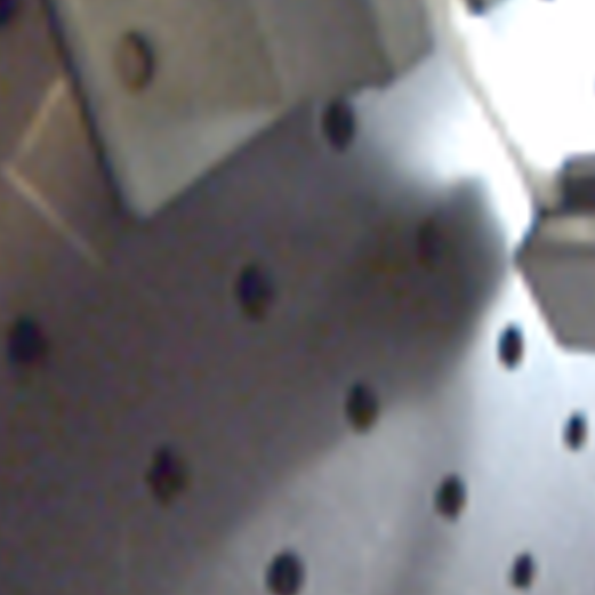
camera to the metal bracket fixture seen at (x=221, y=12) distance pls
119 millimeters

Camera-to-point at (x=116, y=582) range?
118 millimeters

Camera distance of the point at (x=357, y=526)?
141 millimeters

